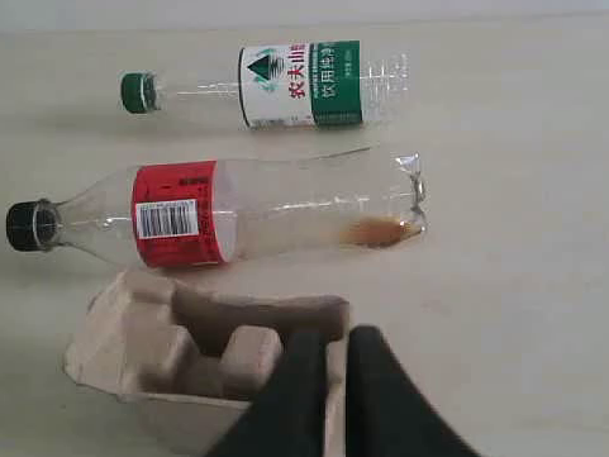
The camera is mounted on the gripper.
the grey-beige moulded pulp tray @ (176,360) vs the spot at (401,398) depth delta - 20.1 centimetres
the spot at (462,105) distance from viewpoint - 50.5 centimetres
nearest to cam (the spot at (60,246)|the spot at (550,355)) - The spot at (550,355)
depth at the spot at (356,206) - 37.8 centimetres
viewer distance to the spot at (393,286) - 36.2 centimetres
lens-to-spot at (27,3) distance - 69.6 centimetres
